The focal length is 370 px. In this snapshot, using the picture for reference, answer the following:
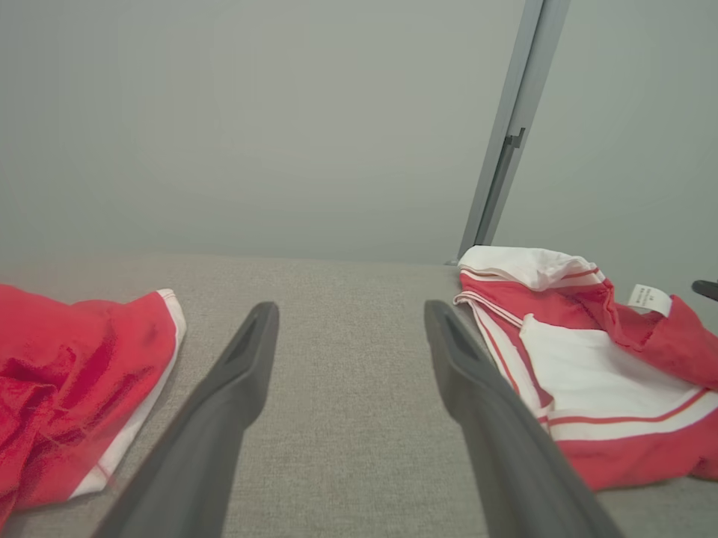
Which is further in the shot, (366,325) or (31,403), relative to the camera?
(366,325)

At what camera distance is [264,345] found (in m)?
0.09

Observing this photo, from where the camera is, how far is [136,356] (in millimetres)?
202

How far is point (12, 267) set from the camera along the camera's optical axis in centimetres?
36.0

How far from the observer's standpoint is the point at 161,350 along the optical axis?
0.718 ft

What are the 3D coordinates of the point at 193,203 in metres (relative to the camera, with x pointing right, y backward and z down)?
(-0.280, -0.624, -0.111)

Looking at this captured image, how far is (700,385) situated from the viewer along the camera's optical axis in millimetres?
244

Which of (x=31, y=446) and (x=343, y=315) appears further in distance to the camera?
(x=343, y=315)

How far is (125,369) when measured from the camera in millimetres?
193

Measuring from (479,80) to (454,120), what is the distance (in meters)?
0.07

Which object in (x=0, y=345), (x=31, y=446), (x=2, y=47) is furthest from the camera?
(x=2, y=47)

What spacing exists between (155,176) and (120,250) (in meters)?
0.16

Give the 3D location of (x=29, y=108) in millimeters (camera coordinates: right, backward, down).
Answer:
(-479, -522, -235)

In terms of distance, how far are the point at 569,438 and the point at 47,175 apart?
75.3 cm

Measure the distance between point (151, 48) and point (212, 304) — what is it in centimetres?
42.9

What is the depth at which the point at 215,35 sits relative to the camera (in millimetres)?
516

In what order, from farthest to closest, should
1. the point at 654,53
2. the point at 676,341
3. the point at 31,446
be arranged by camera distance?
the point at 654,53
the point at 676,341
the point at 31,446

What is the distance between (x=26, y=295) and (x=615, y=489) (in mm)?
357

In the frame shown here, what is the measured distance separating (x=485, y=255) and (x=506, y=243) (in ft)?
1.25

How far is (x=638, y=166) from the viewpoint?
2.273 feet

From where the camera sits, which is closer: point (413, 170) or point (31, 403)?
point (31, 403)

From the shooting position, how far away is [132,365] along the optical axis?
0.644ft

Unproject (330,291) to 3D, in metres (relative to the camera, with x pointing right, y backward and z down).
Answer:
(-0.027, -0.345, 0.022)
